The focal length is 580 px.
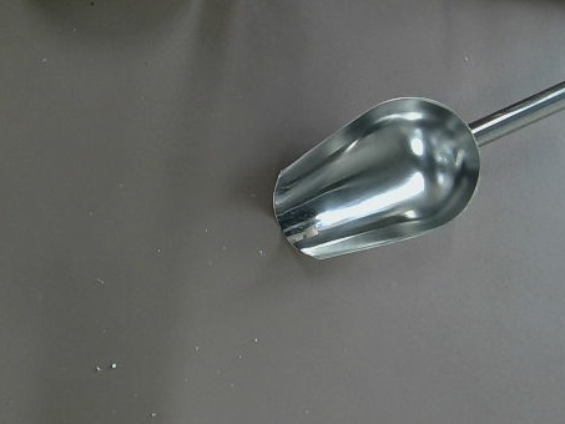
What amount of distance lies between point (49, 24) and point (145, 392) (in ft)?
0.948

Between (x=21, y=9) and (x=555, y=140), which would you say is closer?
(x=21, y=9)

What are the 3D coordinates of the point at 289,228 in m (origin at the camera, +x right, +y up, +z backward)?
(0.005, -0.012, -0.427)

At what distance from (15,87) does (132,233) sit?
0.476ft

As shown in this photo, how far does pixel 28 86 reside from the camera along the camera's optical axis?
16.92 inches

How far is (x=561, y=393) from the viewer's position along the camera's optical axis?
441 mm

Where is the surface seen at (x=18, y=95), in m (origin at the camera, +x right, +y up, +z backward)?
(-0.202, 0.089, -0.428)

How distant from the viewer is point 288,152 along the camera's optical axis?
0.444 metres

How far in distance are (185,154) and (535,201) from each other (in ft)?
0.898

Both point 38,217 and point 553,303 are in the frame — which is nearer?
point 38,217

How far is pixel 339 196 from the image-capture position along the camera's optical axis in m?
0.417

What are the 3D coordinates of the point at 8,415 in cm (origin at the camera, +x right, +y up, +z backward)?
(-19.2, -14.3, -40.0)

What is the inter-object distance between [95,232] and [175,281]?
0.227ft

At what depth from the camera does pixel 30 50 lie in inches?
17.06

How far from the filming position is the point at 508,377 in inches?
17.27

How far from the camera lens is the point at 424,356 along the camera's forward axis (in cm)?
43.5

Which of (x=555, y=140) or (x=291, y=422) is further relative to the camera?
(x=555, y=140)

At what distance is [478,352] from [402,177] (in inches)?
5.61

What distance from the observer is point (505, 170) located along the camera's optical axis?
0.459 meters

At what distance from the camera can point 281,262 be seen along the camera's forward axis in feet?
1.419

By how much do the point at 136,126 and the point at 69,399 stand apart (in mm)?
203
